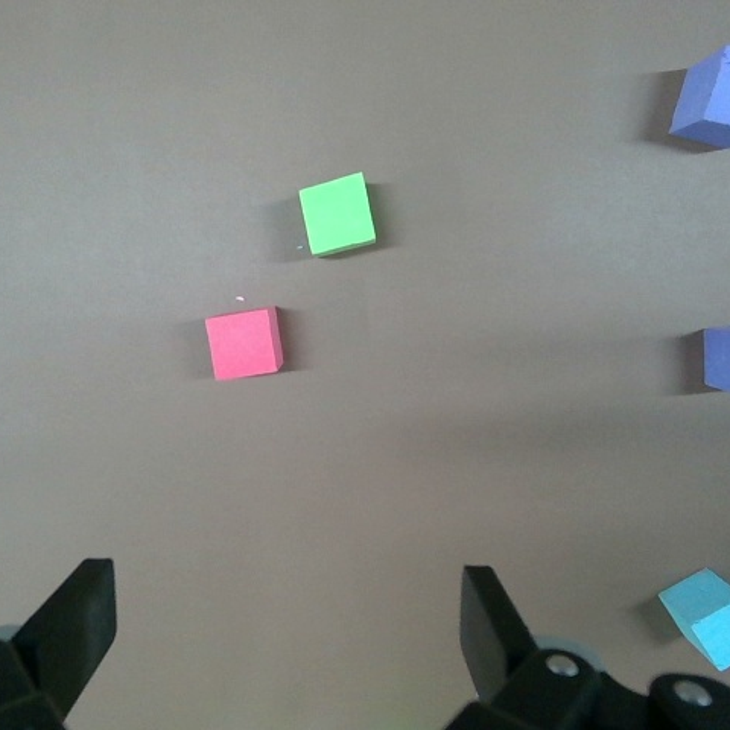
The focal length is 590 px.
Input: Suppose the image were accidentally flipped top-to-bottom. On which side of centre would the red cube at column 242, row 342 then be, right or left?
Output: Left
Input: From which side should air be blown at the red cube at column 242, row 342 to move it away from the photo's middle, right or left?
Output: Right
